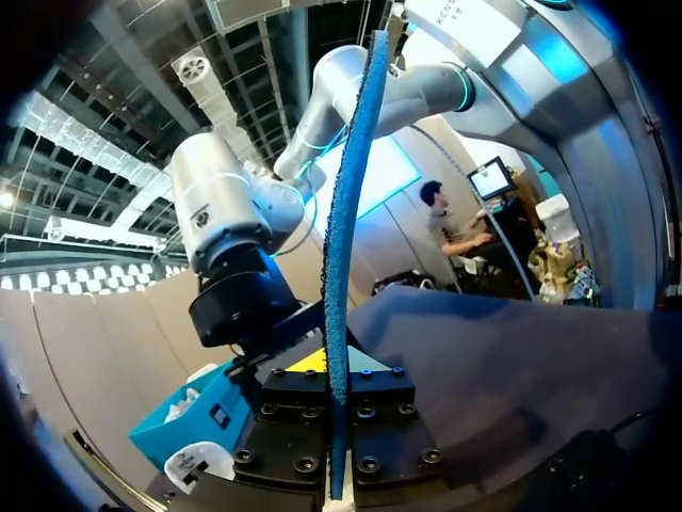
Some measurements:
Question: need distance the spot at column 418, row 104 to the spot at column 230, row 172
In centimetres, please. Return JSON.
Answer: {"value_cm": 31.3}

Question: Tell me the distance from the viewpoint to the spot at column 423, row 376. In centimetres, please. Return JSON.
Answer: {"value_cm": 31.6}

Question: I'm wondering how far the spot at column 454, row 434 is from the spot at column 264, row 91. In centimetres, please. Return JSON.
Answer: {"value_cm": 562.3}

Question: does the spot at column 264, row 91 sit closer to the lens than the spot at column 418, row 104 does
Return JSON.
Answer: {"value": false}

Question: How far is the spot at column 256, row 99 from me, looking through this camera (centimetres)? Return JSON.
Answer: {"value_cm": 386.5}

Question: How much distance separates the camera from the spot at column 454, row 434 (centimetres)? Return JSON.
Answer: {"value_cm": 17.2}

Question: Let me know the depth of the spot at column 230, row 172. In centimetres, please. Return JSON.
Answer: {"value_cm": 21.2}

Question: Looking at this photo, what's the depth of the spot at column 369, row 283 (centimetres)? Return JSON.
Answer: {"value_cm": 227.9}

